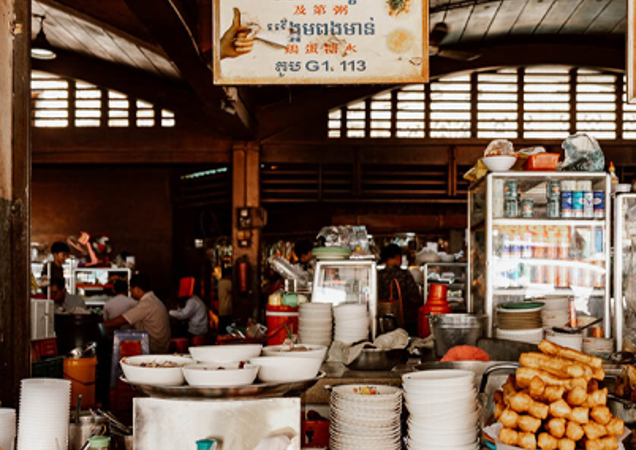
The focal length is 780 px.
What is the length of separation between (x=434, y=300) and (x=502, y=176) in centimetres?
106

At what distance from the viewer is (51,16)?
8.77 metres

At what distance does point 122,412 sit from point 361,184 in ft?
14.9

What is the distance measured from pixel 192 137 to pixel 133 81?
3.50ft

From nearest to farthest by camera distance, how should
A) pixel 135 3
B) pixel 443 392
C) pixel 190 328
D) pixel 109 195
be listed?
pixel 443 392, pixel 135 3, pixel 190 328, pixel 109 195

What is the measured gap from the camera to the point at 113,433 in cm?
300

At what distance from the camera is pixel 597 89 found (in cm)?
1006

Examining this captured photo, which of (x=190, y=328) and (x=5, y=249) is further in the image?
(x=190, y=328)

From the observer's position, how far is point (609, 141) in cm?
993

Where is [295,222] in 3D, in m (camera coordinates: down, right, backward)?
(-0.04, -0.32, -11.02)

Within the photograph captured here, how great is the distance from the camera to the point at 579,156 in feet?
19.0

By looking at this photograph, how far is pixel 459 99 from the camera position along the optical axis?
10.2 meters

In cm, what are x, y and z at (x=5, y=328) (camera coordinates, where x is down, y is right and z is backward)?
(47, -141, -360)

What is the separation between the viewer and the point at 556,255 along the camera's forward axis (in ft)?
19.9

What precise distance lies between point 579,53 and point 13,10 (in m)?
7.89

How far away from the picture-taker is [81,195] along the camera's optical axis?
12033 millimetres

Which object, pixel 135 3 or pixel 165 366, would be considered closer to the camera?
pixel 165 366

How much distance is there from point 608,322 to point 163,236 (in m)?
7.67

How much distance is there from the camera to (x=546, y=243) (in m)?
6.04

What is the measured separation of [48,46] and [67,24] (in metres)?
0.34

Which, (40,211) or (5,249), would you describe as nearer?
(5,249)

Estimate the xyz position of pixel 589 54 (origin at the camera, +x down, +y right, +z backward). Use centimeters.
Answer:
(-220, 351, -984)

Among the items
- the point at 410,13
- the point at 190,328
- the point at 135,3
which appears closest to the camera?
the point at 410,13
